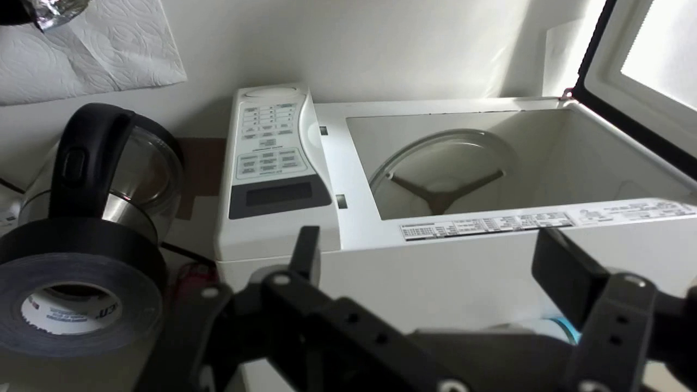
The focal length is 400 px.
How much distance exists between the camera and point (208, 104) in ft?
1.828

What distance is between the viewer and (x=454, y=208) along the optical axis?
0.657 meters

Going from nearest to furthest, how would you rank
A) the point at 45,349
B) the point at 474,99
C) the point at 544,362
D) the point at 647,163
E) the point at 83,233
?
the point at 544,362
the point at 83,233
the point at 45,349
the point at 647,163
the point at 474,99

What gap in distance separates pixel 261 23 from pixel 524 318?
46.8 centimetres

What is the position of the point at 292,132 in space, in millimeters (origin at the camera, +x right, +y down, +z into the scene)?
(-65, -71, 436)

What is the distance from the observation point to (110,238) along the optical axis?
369mm

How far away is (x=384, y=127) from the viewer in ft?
1.865

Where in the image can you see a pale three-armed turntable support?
(439, 201)

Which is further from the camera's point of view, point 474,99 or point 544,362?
point 474,99

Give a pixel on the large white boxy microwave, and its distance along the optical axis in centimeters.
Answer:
(414, 288), 37.6 centimeters

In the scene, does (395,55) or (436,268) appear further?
(395,55)

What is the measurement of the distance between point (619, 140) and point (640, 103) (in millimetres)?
50

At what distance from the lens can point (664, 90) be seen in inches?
19.77

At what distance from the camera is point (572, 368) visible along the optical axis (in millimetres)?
74

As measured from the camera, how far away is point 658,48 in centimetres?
50.6

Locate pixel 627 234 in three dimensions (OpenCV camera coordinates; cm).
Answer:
(26.6, 3.6, 38.6)

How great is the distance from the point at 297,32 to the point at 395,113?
17.0cm

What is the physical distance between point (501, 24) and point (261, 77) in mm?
339

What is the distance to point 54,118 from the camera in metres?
0.532
